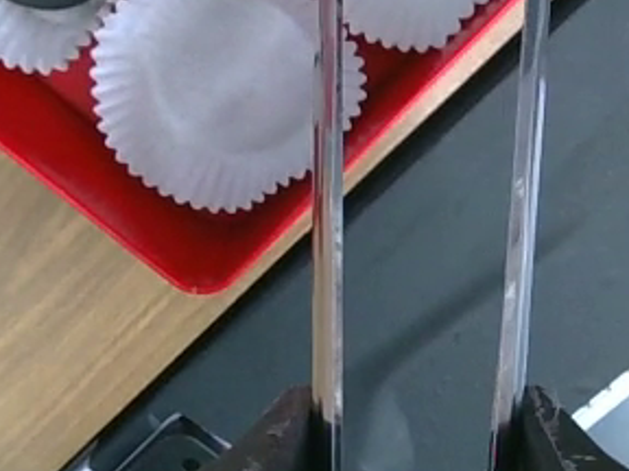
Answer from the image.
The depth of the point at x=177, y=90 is 10.8 in.
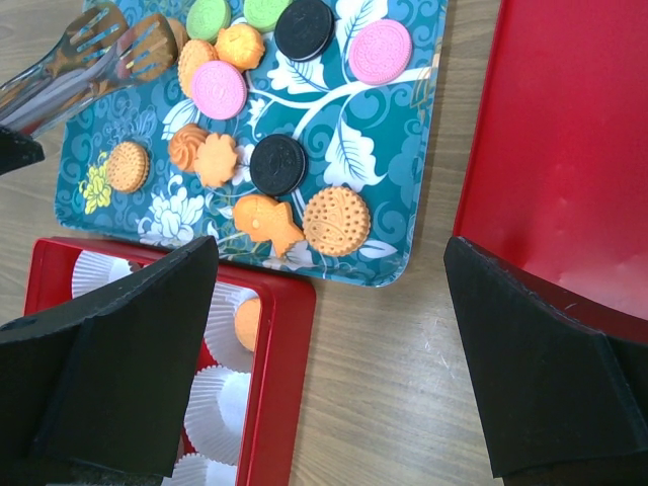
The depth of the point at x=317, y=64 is 11.6 in.
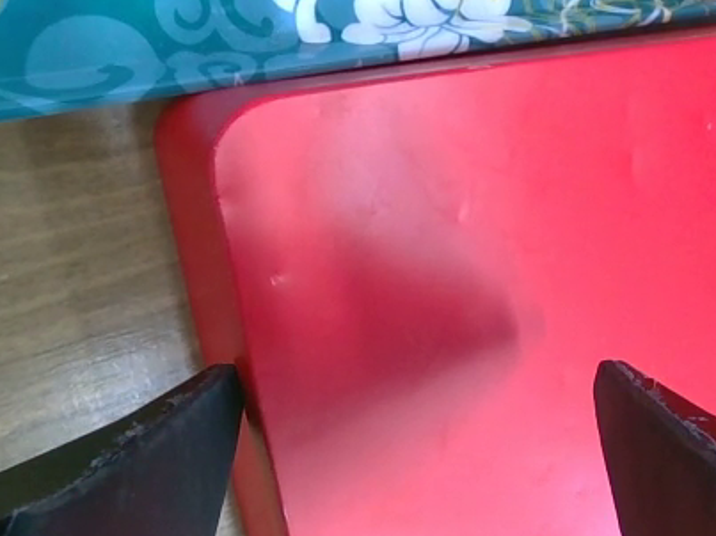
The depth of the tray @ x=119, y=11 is 6.7 in.
